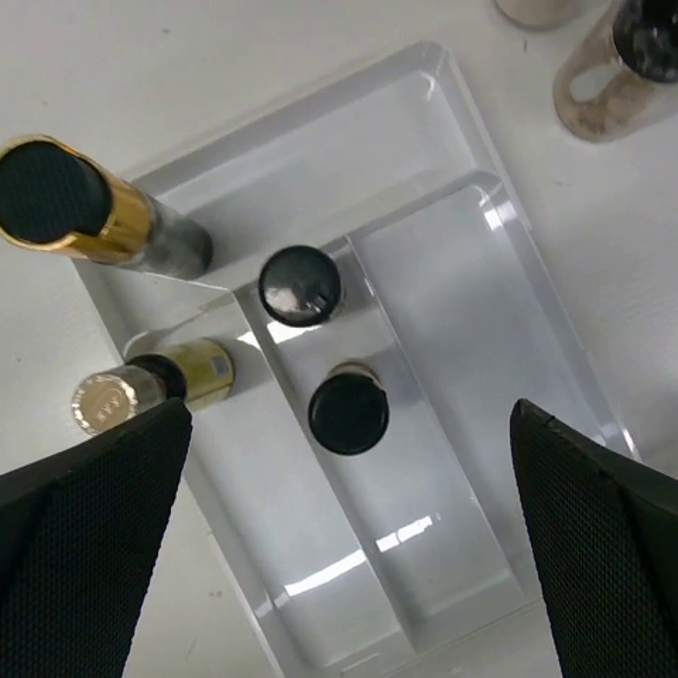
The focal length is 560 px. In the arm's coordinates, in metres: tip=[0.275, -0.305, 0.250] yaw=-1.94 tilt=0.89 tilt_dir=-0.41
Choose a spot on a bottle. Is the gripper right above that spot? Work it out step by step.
Bottle: pixel (649, 50)
Where the gripper would land: (345, 378)
Error right in the picture ≈ 0.153 m
Error up in the picture ≈ 0.167 m
Picture right, in the arm's axes = (cos(yaw), sin(yaw)) = (cos(-1.94), sin(-1.94)) = (-0.361, -0.933)
Picture up, in the arm's axes = (-sin(yaw), cos(yaw)) = (0.933, -0.361)
Move = error right × picture right + error up × picture up = 0.153 × (-0.361, -0.933) + 0.167 × (0.933, -0.361) = (0.101, -0.203) m
Target = tip + move = (0.275, -0.305) + (0.101, -0.203) = (0.376, -0.508) m
Length of the move = √(0.101² + (-0.203)²) = 0.227 m
Lined up (within 0.02 m)? 0.227 ≥ 0.02, so no
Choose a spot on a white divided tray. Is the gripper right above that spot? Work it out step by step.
White divided tray: pixel (370, 558)
Where the gripper would land: (345, 378)
Error right in the picture ≈ 0.019 m
Error up in the picture ≈ -0.131 m
Picture right, in the arm's axes = (cos(yaw), sin(yaw)) = (cos(-1.94), sin(-1.94)) = (-0.361, -0.933)
Picture up, in the arm's axes = (-sin(yaw), cos(yaw)) = (0.933, -0.361)
Move = error right × picture right + error up × picture up = 0.019 × (-0.361, -0.933) + (-0.131) × (0.933, -0.361) = (-0.129, 0.030) m
Target = tip + move = (0.275, -0.305) + (-0.129, 0.030) = (0.146, -0.275) m
Length of the move = √((-0.129)² + 0.030²) = 0.132 m
Lined up (within 0.02 m)? 0.132 ≥ 0.02, so no
